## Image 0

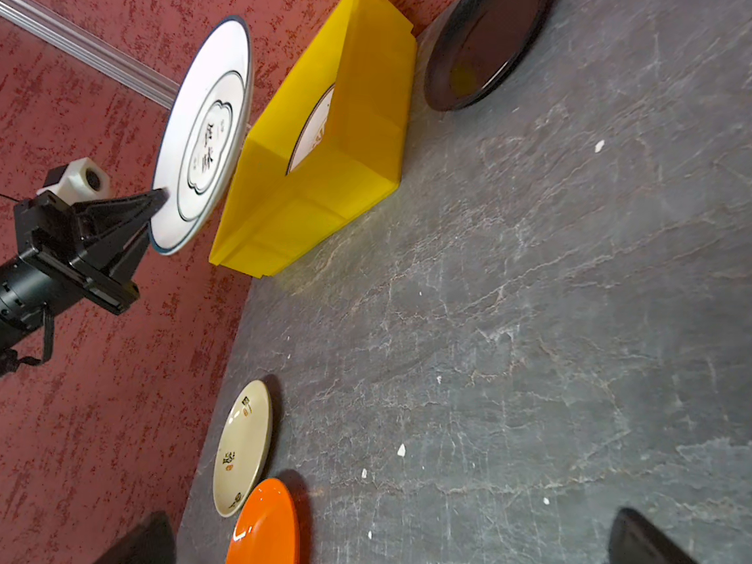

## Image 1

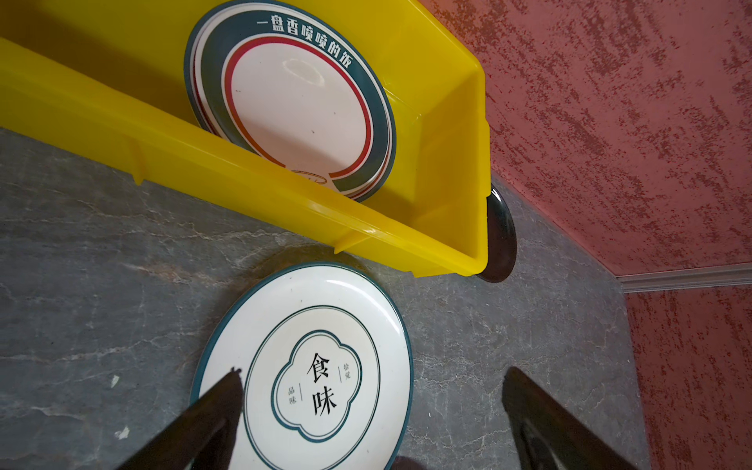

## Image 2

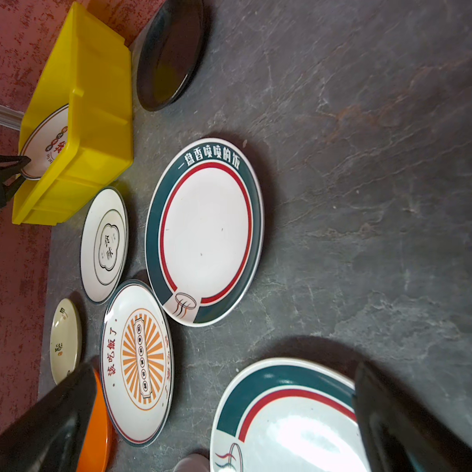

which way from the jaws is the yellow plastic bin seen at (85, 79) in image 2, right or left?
left
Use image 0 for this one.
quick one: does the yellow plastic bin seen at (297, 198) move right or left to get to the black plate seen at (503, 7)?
right
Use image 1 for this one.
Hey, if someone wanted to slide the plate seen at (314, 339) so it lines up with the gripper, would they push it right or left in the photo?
right
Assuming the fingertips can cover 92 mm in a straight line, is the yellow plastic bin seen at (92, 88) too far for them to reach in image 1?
yes
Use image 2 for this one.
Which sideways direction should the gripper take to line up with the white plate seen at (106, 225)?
left
